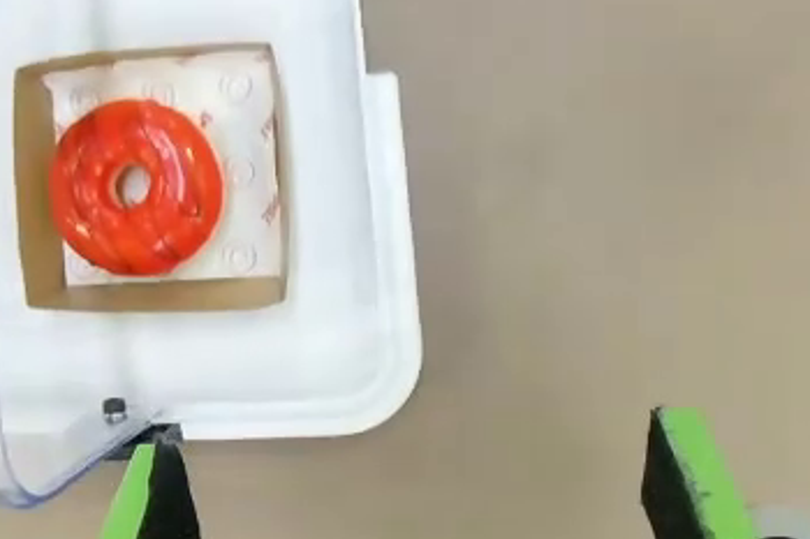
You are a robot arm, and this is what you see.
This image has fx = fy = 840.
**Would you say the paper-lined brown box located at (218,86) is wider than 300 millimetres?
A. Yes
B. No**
B

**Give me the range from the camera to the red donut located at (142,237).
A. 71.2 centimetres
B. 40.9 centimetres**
B

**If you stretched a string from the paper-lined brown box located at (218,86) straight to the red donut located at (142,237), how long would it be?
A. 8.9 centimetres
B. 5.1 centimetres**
A

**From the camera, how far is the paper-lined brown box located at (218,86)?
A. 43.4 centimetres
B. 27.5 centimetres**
A

